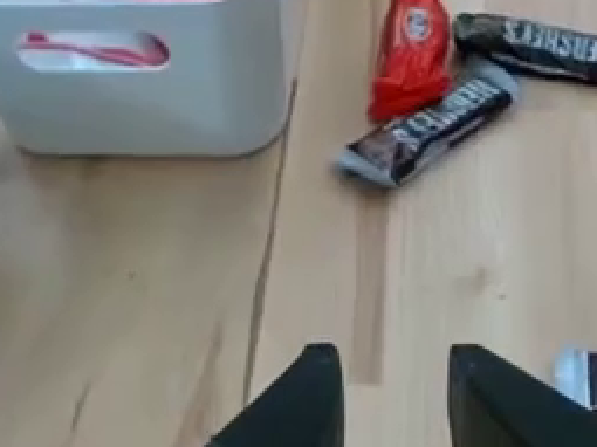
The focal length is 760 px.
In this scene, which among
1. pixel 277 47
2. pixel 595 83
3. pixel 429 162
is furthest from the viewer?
pixel 595 83

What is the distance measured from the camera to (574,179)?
0.972ft

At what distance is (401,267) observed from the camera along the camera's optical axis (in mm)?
276

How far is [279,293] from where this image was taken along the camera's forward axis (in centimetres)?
27.4

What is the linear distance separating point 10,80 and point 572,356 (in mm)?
227

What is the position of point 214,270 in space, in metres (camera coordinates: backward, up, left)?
(-0.284, -0.018, 0.031)

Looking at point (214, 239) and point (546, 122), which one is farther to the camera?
point (546, 122)

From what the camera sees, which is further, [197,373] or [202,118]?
[202,118]

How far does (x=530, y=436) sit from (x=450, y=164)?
0.788 ft

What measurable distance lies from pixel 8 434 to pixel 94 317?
0.049 m

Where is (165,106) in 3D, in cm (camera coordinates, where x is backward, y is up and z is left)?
(-29.5, 4.5, 5.1)

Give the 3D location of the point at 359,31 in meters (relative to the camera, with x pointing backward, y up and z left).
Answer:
(-0.369, 0.093, -0.030)

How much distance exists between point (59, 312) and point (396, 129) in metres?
0.148

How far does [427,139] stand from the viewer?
30.5cm

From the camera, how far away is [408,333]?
0.848 ft

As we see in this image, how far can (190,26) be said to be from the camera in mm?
263

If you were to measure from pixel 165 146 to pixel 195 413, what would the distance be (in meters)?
0.117

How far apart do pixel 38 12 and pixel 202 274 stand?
0.108 metres

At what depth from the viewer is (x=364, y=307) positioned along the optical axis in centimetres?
26.7

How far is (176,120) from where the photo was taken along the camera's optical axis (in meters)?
0.301

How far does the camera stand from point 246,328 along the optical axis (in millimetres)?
266

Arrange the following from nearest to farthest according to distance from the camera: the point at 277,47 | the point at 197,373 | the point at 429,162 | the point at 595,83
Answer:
the point at 197,373, the point at 277,47, the point at 429,162, the point at 595,83

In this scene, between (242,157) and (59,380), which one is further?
(242,157)
